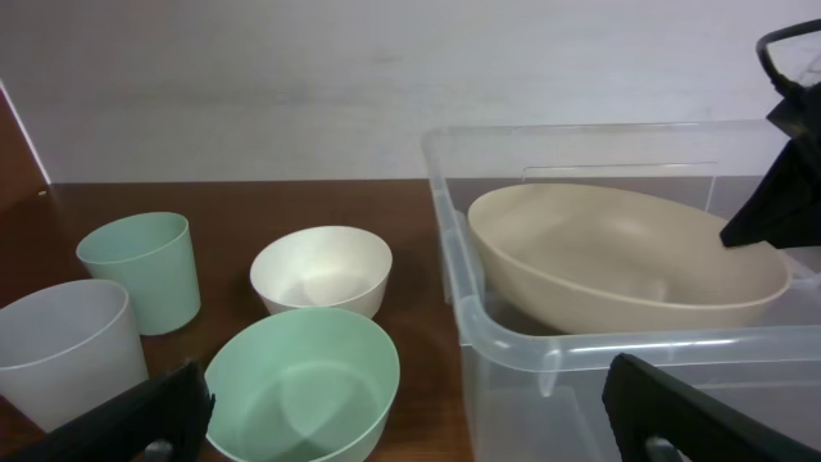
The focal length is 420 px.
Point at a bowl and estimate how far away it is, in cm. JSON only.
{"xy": [323, 267], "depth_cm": 40.4}
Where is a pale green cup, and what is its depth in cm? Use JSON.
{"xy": [132, 263], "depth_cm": 30.0}
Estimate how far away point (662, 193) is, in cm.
41.5
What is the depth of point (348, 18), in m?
0.528
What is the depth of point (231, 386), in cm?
26.6
